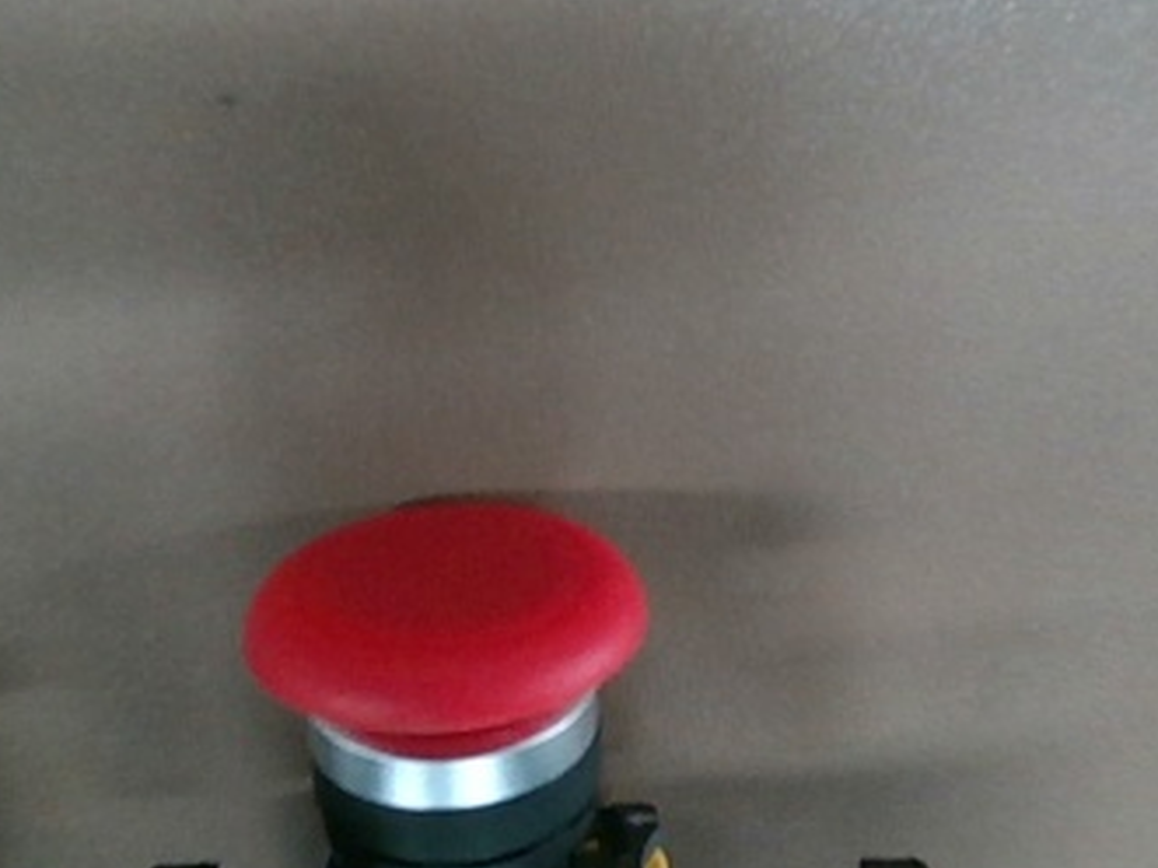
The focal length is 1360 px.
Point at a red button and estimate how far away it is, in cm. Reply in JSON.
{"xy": [435, 628], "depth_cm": 13.1}
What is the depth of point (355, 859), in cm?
13.8
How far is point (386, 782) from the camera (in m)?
0.13
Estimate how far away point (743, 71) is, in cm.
13.8
